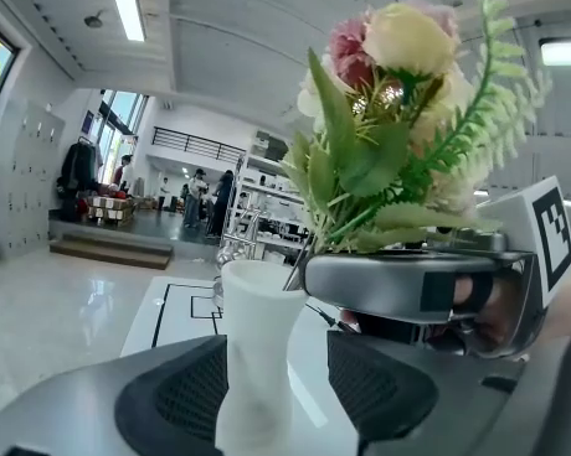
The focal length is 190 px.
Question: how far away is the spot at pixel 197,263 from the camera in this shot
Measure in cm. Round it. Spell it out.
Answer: two hundred eighty-three centimetres

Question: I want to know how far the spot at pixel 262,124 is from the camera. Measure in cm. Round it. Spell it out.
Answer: three hundred seventeen centimetres

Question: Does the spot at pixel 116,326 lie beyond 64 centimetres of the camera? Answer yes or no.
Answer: yes

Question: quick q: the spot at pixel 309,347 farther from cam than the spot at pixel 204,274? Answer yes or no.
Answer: no

